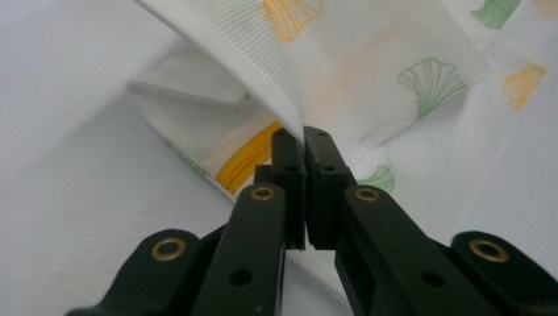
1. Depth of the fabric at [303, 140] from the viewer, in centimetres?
10.8 centimetres.
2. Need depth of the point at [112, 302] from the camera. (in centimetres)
4.9 centimetres.
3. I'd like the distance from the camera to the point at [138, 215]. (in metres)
0.127 metres.
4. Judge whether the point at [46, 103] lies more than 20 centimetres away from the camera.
No.
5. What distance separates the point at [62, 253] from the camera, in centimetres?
11.7 centimetres.
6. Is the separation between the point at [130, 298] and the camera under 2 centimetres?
No.
